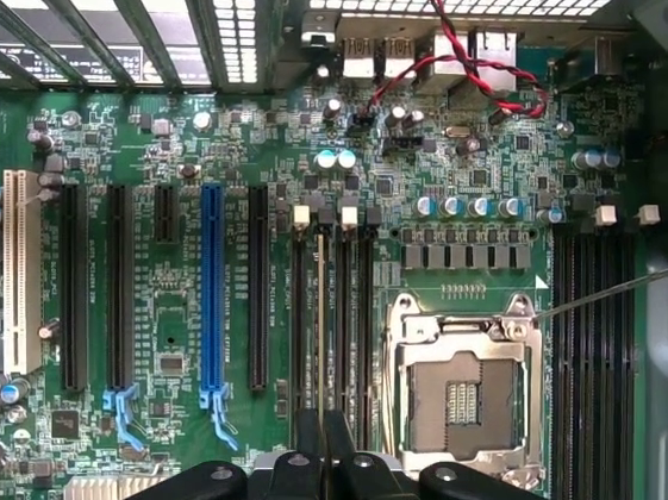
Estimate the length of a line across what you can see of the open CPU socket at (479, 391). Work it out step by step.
Real size ≈ 7.2 cm
Edges: (391, 391), (541, 391)
Size in the image = 541 − 391 = 150 px
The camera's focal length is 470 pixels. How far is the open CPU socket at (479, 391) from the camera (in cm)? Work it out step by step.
Depth = focal length × real size ÷ size in the image = 470 × 7.2 ÷ 150 = 22.6 cm
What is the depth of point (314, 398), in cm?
21.3
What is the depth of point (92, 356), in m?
0.21
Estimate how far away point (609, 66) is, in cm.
19.6
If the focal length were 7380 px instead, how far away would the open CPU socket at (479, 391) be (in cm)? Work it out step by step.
Depth = focal length × real size ÷ size in the image = 7380 × 7.2 ÷ 150 = 354.2 cm
